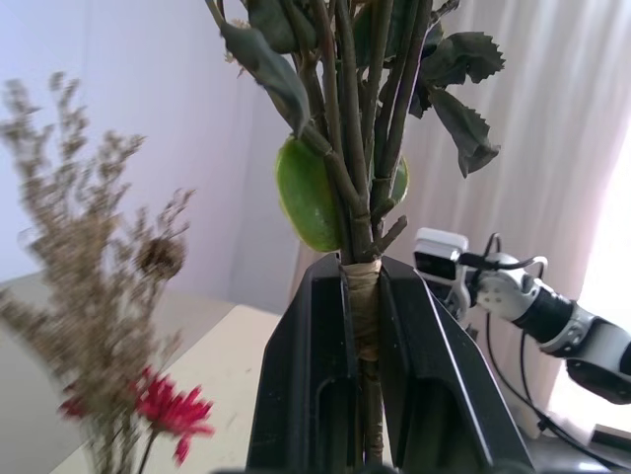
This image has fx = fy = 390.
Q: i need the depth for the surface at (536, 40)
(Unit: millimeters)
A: Approx. 1145 mm.
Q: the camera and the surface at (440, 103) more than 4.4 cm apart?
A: Yes.
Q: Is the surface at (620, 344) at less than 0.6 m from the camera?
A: Yes.
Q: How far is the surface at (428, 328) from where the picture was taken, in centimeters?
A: Approx. 6.8 cm.
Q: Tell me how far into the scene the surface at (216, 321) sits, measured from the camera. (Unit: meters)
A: Approx. 0.711 m.
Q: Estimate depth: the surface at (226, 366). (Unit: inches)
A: Approx. 22.7 in.
